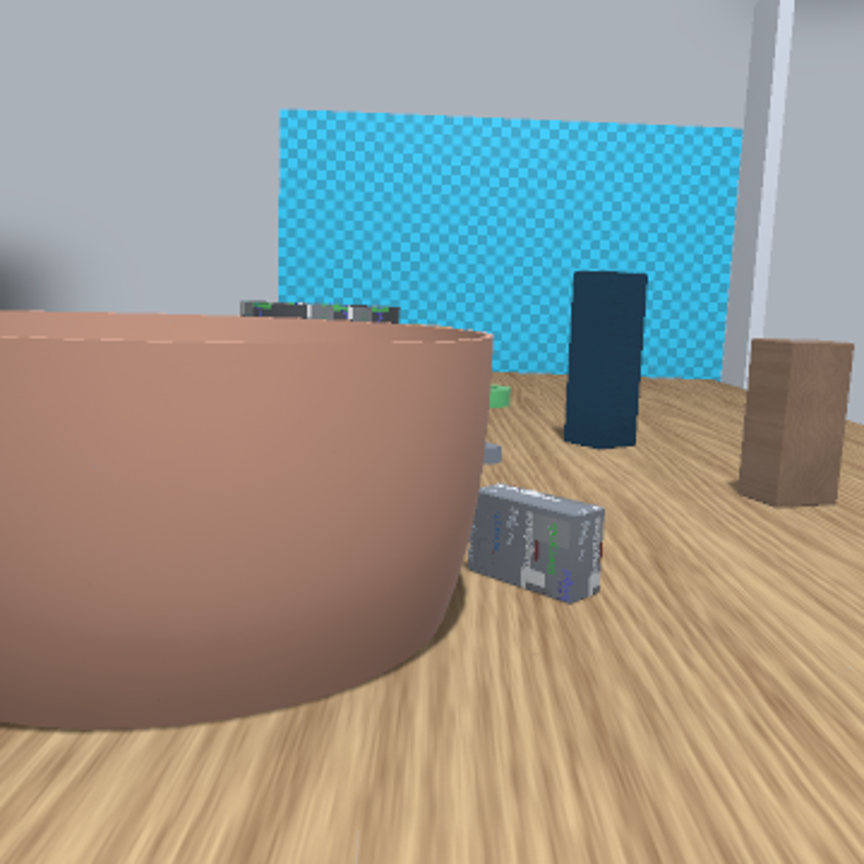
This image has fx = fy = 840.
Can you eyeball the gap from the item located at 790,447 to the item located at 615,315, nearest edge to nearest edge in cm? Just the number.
15.7

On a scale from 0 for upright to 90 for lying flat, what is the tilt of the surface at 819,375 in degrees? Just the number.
0

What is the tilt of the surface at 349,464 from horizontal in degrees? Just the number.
87

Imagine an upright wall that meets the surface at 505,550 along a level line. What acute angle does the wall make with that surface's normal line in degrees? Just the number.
90

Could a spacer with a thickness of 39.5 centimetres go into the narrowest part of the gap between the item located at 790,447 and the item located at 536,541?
no

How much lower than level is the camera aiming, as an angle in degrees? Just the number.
9

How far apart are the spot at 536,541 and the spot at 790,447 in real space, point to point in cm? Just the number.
23.1

